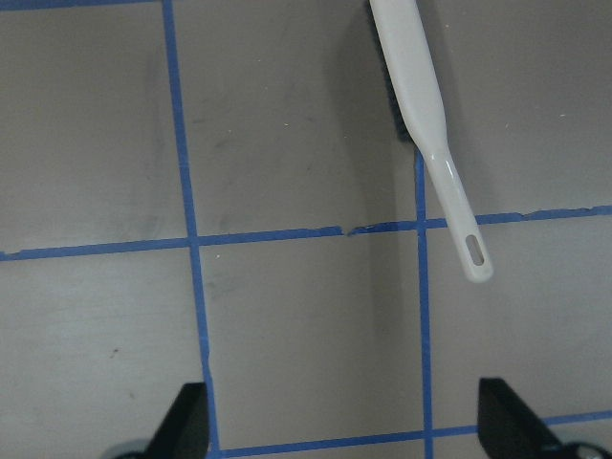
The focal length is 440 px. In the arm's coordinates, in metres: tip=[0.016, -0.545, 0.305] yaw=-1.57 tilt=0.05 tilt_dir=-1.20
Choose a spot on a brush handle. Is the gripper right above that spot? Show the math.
Brush handle: pixel (404, 47)
Where the gripper would land: (307, 262)
Gap right in the image ≈ 0.086 m
Gap up in the image ≈ 0.200 m
Image right, in the arm's axes = (cos(yaw), sin(yaw)) = (cos(-1.57), sin(-1.57)) = (0.001, -1.000)
Image up, in the arm's axes = (-sin(yaw), cos(yaw)) = (1.000, 0.001)
Move = gap right × image right + gap up × image up = 0.086 × (0.001, -1.000) + 0.200 × (1.000, 0.001) = (0.200, -0.086) m
New position = tip + move = (0.016, -0.545) + (0.200, -0.086) = (0.216, -0.631) m
Distance to move = √(0.200² + (-0.086)²) = 0.218 m
Lined up (within 0.02 m)? 0.218 ≥ 0.02, so no
